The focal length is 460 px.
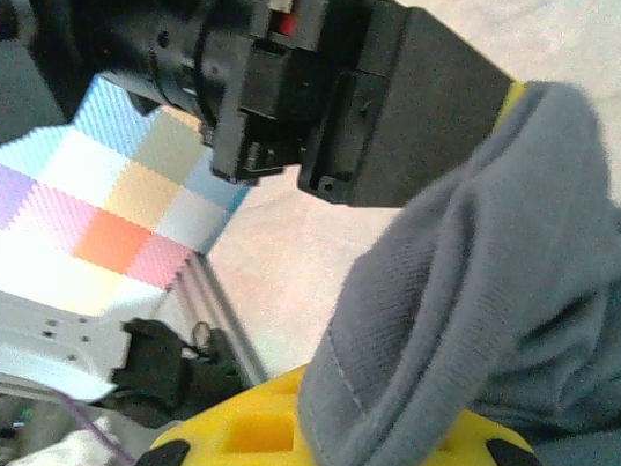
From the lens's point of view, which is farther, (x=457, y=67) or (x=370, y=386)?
(x=457, y=67)

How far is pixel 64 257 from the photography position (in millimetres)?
680

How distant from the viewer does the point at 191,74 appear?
6.25 inches

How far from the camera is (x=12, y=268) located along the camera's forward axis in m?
0.654

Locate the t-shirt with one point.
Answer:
[461,286]

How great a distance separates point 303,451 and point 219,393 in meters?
0.448

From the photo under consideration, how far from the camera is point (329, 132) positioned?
5.57 inches

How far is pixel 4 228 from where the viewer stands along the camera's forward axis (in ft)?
2.064

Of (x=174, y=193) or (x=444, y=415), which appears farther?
(x=174, y=193)

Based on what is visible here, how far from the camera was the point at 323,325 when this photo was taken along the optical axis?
45.4 centimetres

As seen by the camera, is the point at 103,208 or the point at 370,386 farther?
the point at 103,208

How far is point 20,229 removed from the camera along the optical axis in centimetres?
63.9

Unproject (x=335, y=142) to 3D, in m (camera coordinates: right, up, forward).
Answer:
(0.008, 0.029, 0.143)

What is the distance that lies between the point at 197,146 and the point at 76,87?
0.526 m

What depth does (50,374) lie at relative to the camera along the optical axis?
1.258 feet

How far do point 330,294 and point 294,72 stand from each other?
1.189 feet

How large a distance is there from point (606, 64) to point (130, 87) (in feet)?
1.141

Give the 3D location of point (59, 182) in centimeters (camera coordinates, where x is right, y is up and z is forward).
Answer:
(-34.7, 7.1, 63.8)
